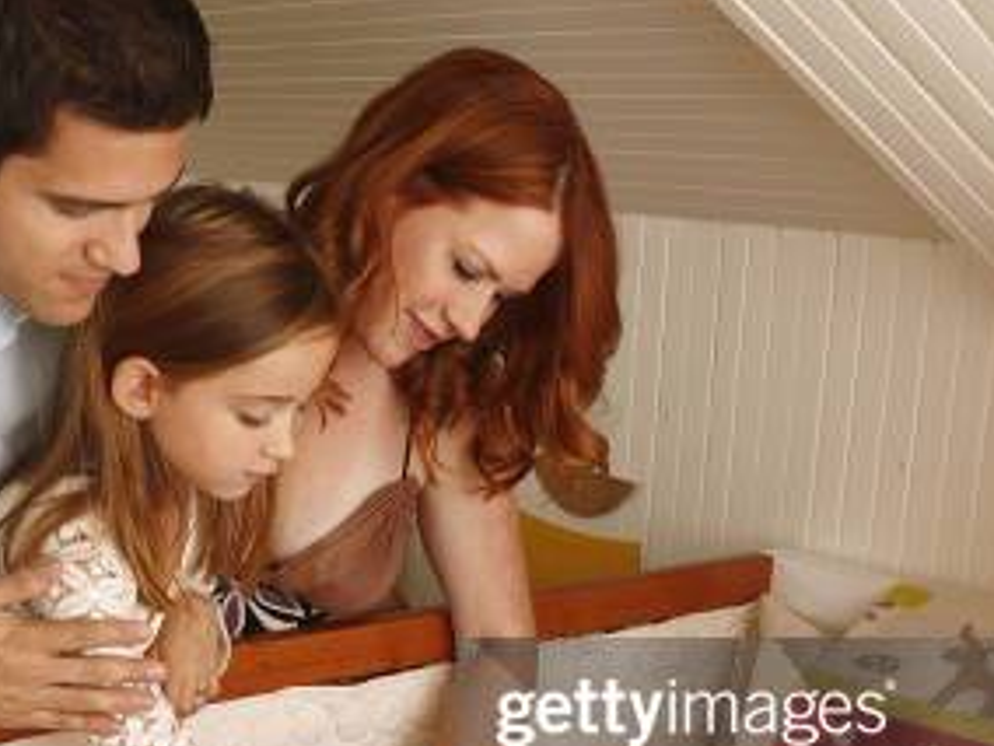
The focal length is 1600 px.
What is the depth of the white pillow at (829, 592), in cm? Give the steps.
Endpoints: (770, 579), (898, 579)
Physical span ≈ 17.5 cm
Span in pixels = 898 - 770 = 128 px
Distance = focal length * physical span / span in pixels = 1600 * 17.5 / 128 = 218.8 cm
